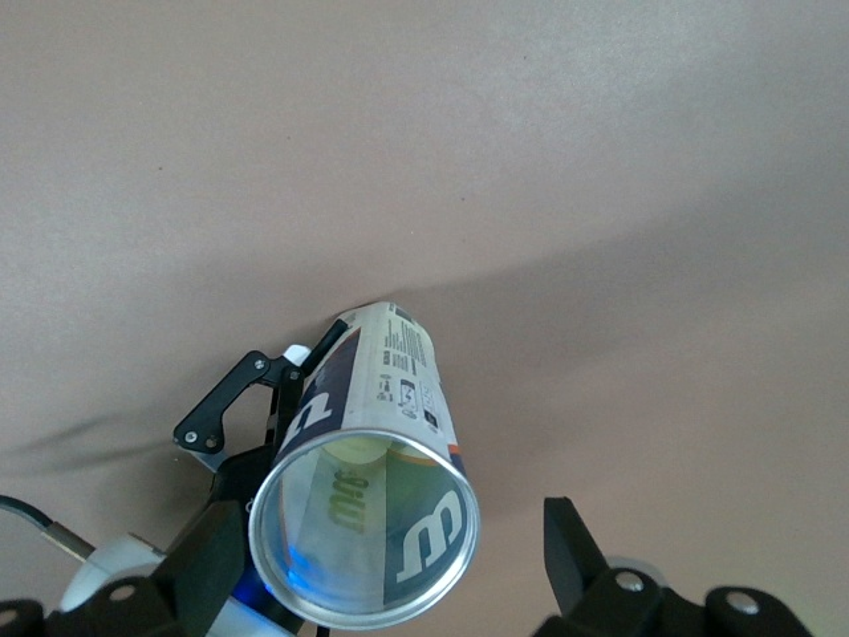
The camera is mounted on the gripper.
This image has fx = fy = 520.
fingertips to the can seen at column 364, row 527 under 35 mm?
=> No.
